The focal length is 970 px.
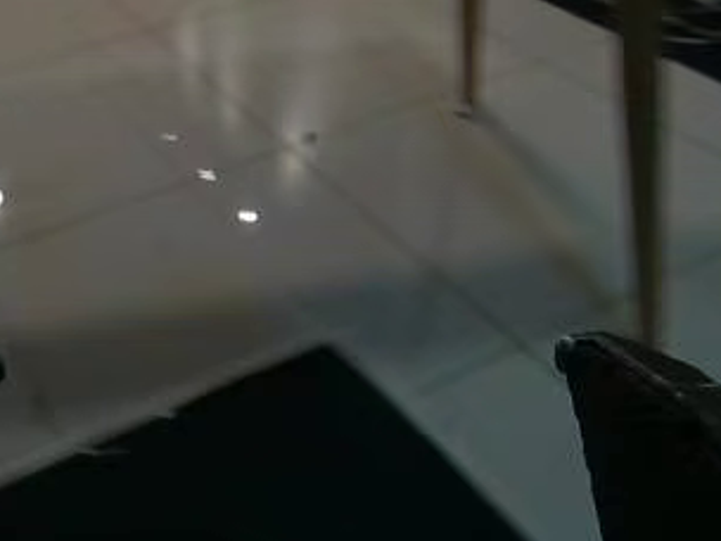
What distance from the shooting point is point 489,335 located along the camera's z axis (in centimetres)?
119.6

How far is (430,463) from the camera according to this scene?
1.034 metres

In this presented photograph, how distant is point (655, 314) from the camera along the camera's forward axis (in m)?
1.153

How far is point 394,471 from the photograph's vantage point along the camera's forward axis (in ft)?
3.362

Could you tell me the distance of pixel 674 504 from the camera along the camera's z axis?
91 mm

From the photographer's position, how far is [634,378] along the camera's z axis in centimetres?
10.2

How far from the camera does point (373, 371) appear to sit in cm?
113.8

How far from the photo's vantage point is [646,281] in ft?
3.723

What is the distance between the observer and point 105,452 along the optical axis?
1.019 m
